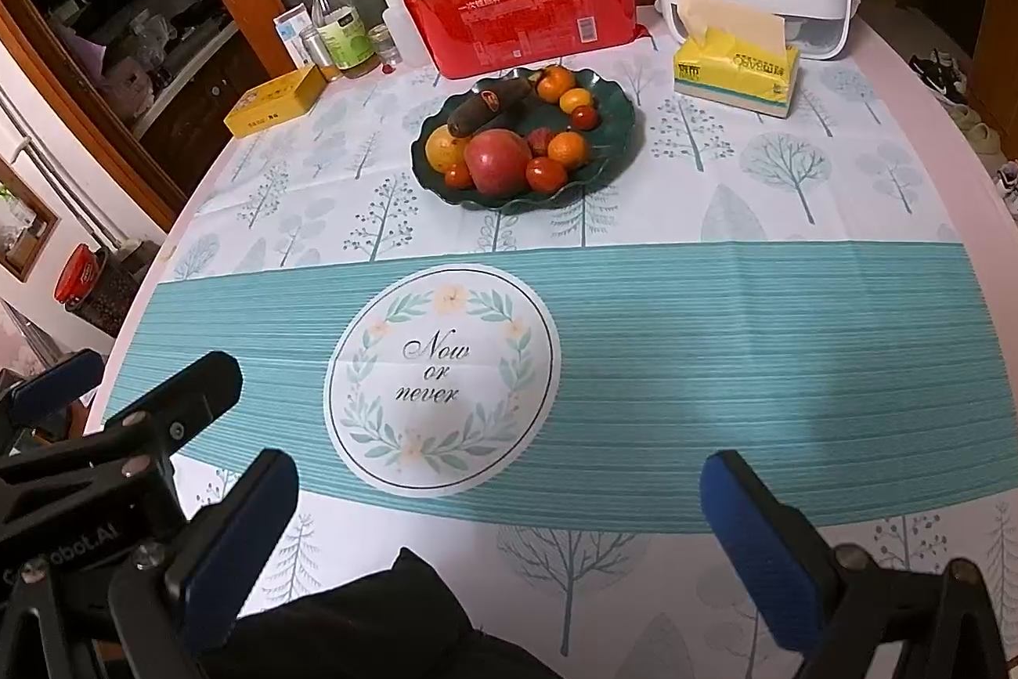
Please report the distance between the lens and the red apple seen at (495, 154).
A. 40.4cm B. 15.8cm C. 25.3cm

A. 40.4cm

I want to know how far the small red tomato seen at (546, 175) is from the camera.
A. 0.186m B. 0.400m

B. 0.400m

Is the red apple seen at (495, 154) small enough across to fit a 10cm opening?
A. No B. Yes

B. Yes

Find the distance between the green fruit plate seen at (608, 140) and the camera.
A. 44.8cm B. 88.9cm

A. 44.8cm

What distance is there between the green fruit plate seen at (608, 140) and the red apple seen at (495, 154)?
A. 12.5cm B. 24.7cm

A. 12.5cm

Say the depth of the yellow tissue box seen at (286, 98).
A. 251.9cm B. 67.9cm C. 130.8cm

B. 67.9cm

